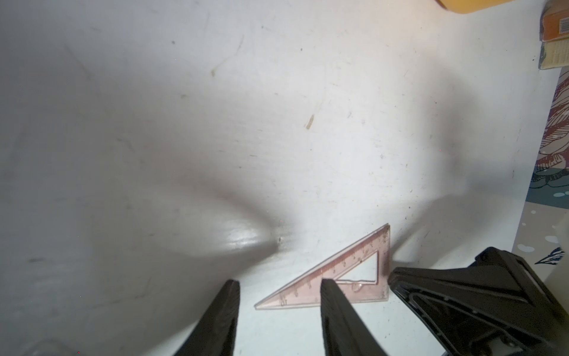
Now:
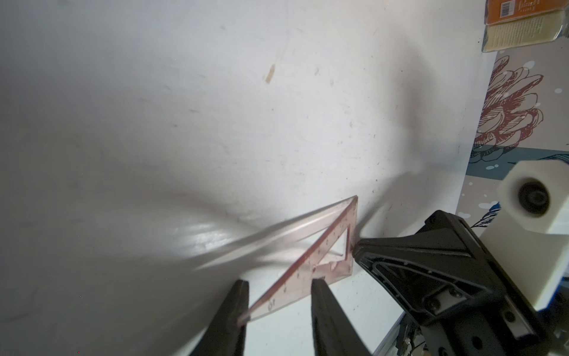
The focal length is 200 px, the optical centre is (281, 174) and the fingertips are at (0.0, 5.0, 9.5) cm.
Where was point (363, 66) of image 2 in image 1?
[394, 104]
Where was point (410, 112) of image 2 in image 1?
[448, 139]
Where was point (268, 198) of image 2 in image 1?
[304, 222]
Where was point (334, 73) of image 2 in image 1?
[365, 114]
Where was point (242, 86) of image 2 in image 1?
[288, 134]
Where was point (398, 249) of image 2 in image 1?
[437, 282]
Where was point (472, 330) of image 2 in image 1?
out of view
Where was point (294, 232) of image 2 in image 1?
[325, 252]
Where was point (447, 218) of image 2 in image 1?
[501, 257]
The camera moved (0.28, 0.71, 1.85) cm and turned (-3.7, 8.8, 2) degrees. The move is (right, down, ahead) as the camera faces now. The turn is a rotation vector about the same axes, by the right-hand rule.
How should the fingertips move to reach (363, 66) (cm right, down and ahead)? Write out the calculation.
In image 1: (394, 104)
Lens distortion: small
With the camera's turn undone = (394, 104) rotated by (3.7, -8.8, -2) degrees = (356, 91)
Disparity in y = 91 - 66 = 25 px
Pixels from centre = 91 - 174 = -83 px
Depth = (focal length * move down - pixels from centre * move ahead) / disparity = (200 * 0.71 - (-83) * 1.85) / 25 = (142 - (-153.55)) / 25 = 295.55 / 25 = 11.8 cm
Right of the camera ≈ 4.9 cm
Down from the camera ≈ -6.0 cm
Offset = (right, down, depth) - fingertips = (4.9, -6.0, 11.8) - (0.0, 5.0, 9.5) = (4.9, -11.0, 2.3) cm
Between the fingers? no
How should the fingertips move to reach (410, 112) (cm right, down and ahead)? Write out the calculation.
In image 1: (448, 139)
Lens distortion: small, but non-square pixels can throw off triangulation
Depth by eye ≈ 19.0 cm
Right of the camera ≈ 12.4 cm
Down from the camera ≈ -5.5 cm
Offset = (right, down, depth) - fingertips = (12.4, -5.5, 19.0) - (0.0, 5.0, 9.5) = (12.4, -10.5, 9.5) cm
Between the fingers? no
